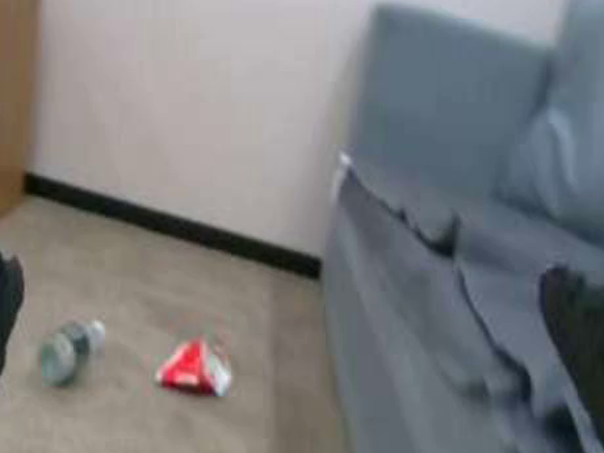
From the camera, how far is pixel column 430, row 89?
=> 1.60 meters
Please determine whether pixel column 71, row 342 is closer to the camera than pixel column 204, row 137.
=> Yes
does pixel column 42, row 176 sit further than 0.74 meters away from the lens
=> Yes
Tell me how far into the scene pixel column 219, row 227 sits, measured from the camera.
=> 1.76 meters
